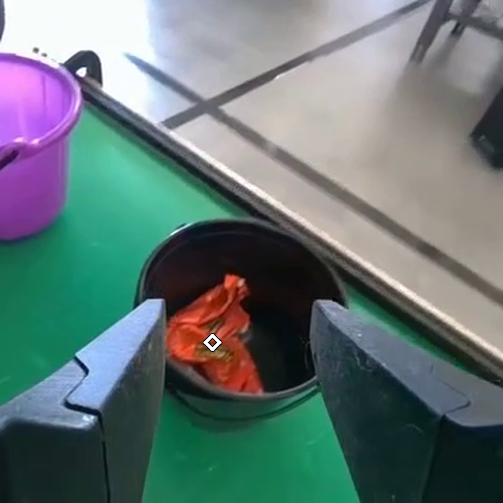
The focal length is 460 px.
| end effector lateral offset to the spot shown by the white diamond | Left: 6 mm. |
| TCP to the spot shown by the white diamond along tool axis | 224 mm. |
